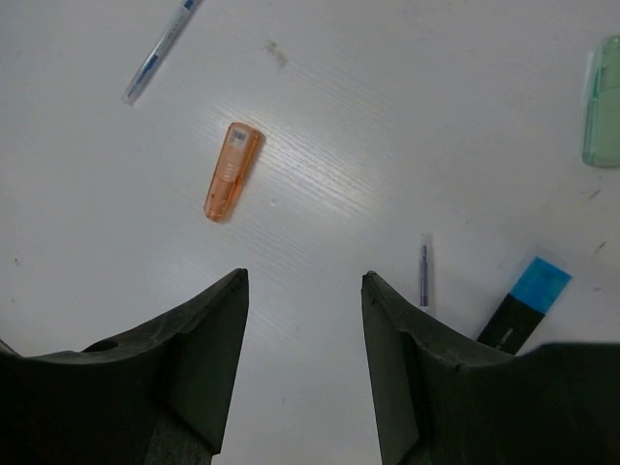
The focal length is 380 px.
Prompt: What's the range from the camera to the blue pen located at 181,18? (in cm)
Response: It's about 33.4 cm away.

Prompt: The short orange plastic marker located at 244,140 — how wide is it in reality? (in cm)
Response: Roughly 2.5 cm.

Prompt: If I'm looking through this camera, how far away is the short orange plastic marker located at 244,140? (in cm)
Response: Around 31.0 cm.

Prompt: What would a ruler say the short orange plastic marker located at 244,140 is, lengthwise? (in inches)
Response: Approximately 3.3 in.

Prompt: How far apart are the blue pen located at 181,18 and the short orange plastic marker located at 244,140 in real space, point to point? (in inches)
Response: ~5.2 in

